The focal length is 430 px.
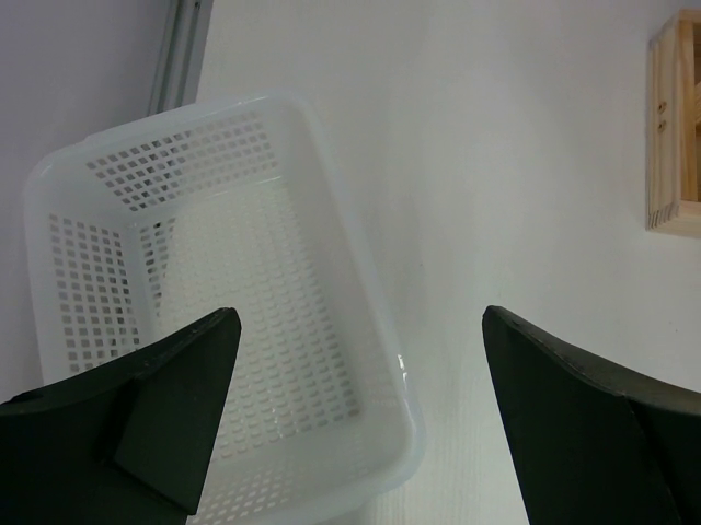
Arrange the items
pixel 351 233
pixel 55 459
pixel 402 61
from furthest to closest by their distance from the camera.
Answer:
1. pixel 402 61
2. pixel 351 233
3. pixel 55 459

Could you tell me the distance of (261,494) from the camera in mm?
333

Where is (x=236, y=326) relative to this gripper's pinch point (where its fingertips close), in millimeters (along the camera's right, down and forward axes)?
(-43, 3, 2)

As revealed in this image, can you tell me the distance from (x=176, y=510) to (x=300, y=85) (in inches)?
18.89

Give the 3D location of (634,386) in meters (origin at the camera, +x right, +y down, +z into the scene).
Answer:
(0.051, 0.023, 0.078)

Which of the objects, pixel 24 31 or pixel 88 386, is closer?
pixel 88 386

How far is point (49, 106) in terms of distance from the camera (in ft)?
1.268

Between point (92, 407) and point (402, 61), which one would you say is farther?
point (402, 61)

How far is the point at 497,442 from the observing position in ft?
1.320

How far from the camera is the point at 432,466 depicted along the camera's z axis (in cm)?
39.9

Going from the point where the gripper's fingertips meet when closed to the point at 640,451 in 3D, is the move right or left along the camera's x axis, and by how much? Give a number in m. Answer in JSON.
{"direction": "right", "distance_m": 0.043}

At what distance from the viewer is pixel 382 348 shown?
32.8 centimetres

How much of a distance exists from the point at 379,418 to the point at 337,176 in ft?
0.689

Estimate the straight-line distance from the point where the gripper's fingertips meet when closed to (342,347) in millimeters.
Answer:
281

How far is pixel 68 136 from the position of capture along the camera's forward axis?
412 mm

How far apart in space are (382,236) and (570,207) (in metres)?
0.203

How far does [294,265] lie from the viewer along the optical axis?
44.7cm

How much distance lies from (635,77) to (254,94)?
1.421 feet

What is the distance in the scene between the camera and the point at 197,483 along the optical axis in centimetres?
11.4

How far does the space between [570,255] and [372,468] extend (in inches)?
11.56

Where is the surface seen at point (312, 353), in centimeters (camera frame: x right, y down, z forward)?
(-4.3, 9.0, 42.3)

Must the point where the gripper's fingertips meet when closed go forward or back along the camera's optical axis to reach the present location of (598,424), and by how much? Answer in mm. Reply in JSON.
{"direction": "back", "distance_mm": 73}

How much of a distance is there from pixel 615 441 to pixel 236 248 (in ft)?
1.377

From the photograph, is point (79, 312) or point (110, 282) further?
point (110, 282)

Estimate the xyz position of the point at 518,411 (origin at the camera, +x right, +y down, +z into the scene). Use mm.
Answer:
(44, 40, 115)

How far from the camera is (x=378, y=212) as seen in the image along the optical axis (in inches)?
18.10

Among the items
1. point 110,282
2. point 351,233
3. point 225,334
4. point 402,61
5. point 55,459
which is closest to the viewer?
point 55,459
